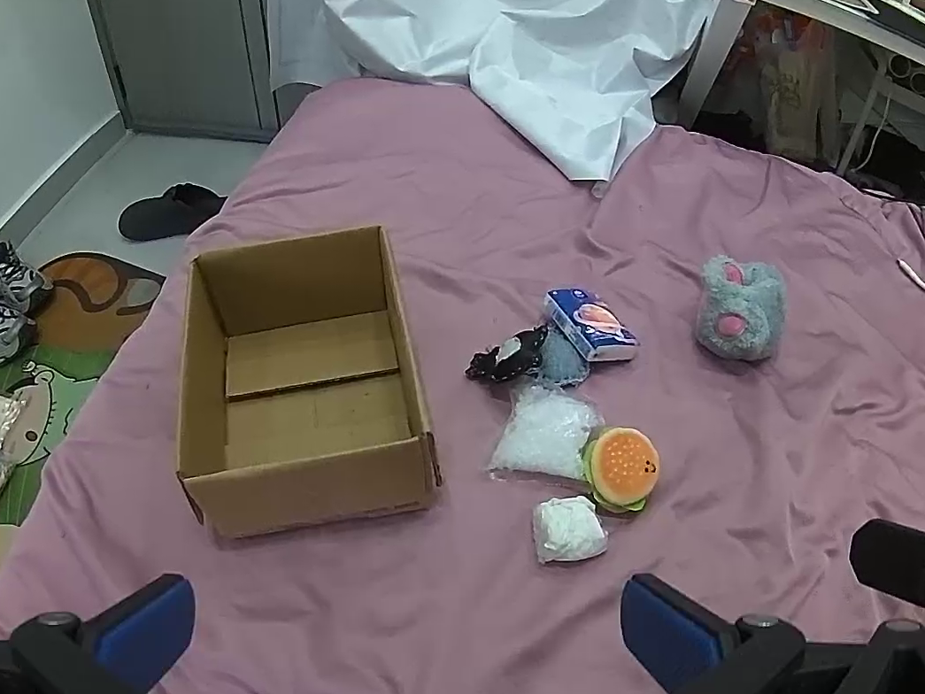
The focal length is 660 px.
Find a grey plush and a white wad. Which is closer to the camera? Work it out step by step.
Grey plush: at (741, 311), depth ≈ 44.4 cm
White wad: at (568, 529), depth ≈ 39.5 cm
Comparison: 39.5 < 44.4
Closer: white wad
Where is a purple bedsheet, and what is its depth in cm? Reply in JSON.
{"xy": [816, 470], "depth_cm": 43.2}
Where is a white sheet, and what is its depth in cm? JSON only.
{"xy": [497, 10], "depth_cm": 76.3}
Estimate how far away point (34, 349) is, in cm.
111.7
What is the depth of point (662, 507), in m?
0.419
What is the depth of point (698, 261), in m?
0.560
